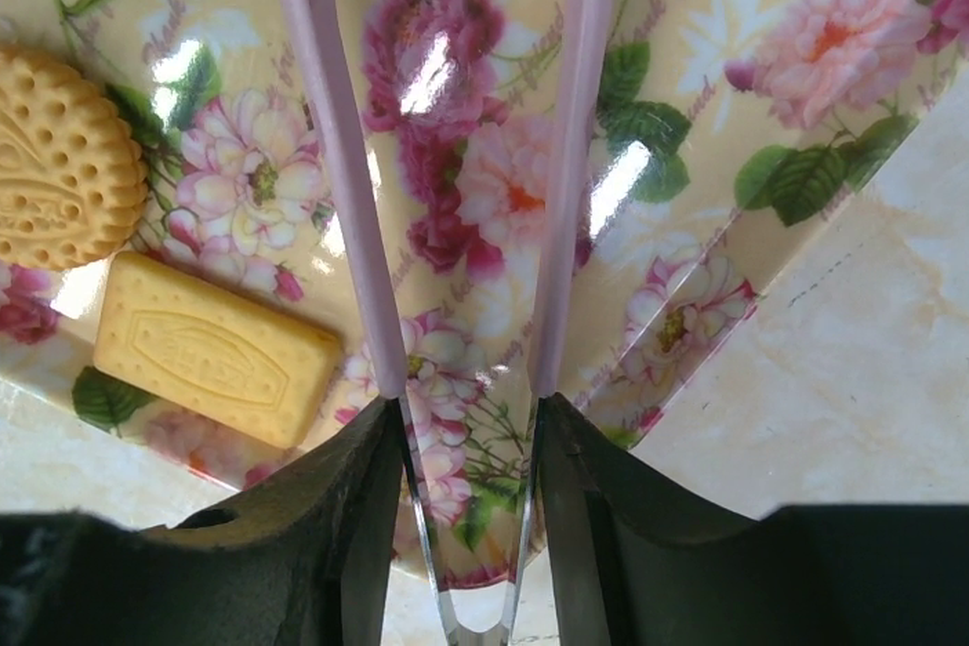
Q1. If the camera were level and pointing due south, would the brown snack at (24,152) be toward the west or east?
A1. East.

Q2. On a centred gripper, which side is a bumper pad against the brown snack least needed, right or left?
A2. Right.

